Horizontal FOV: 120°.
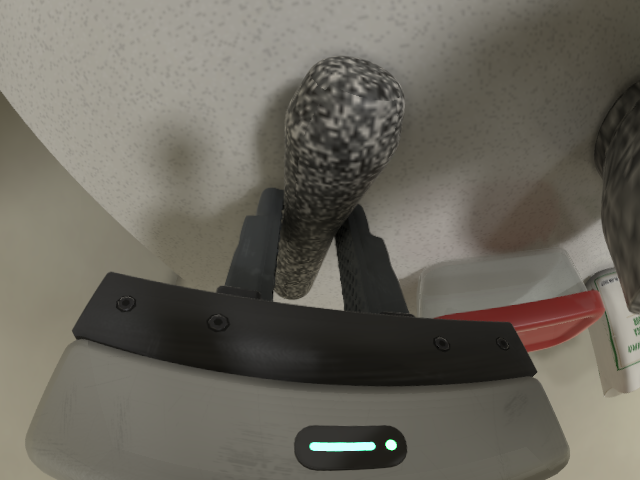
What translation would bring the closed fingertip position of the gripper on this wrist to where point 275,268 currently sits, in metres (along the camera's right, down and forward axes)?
(-0.010, 0.023, -0.053)

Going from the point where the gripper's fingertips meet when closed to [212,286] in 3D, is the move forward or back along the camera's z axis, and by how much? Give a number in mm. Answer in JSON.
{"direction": "forward", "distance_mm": 125}

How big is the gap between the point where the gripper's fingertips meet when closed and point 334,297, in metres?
0.149

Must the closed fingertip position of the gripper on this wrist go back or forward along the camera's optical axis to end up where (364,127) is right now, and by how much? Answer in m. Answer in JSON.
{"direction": "back", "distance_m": 0.073}

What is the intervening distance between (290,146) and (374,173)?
0.093 feet

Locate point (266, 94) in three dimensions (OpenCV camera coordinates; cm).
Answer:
(-2.4, -6.4, 12.3)

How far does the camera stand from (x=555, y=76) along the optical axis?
9.8cm

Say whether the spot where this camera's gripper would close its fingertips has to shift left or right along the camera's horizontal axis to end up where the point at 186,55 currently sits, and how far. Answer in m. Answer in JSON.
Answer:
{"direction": "left", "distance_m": 0.052}

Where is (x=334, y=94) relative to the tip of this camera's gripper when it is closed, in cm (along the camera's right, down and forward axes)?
(0.9, -2.5, -7.7)

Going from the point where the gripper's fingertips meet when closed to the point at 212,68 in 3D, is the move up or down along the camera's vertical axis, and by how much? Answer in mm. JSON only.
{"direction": "up", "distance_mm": 59}

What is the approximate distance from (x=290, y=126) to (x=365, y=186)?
32mm

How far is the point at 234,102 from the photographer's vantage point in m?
0.126

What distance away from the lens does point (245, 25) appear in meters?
0.096

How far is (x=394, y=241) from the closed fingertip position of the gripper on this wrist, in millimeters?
81

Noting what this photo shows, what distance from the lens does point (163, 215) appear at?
193 mm

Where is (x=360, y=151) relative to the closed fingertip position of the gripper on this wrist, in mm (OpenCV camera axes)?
(16, -11, -68)

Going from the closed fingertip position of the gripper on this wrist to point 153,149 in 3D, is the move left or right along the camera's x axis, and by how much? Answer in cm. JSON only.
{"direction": "left", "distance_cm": 8.7}

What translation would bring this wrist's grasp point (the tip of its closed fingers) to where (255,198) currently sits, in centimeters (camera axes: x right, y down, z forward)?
(-3.4, -1.1, 2.6)

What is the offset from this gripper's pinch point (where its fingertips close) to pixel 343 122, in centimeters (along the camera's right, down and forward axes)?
(1.1, -1.8, -7.4)

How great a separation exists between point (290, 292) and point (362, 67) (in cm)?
13.3
